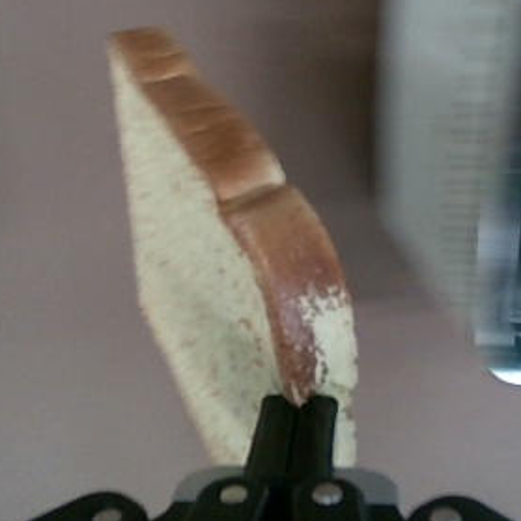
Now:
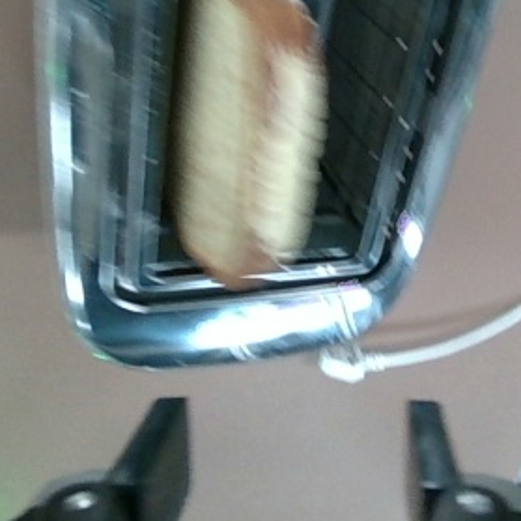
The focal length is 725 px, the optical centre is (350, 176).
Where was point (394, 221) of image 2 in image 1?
out of view
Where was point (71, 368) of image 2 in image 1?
[379, 422]
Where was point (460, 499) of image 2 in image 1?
on the gripper
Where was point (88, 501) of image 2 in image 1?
on the gripper
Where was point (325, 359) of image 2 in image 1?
out of view
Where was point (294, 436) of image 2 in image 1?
out of view
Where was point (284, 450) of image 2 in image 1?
out of view
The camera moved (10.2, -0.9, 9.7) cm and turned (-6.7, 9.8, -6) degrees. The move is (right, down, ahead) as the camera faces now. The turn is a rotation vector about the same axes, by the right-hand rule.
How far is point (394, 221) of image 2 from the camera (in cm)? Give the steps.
Match in image 1: out of view, so can't triangulate
Depth ≈ 30.9 cm
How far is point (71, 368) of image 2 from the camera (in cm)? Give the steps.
Match in image 1: (379, 422)
Lens distortion: small
With the camera's turn undone = (379, 422) rotated by (6.7, -9.8, 6) degrees = (234, 328)
Shift in x = 234 − 71 = 163 px
Pixels from centre = 234 − 350 = -116 px
Depth = (focal length × move right − pixels from centre × move ahead) ÷ shift = (725 × 10.2 − (-116) × 9.7) ÷ 163 = (7395 − (-1125.2)) ÷ 163 = 8520.2 ÷ 163 = 52.3 cm
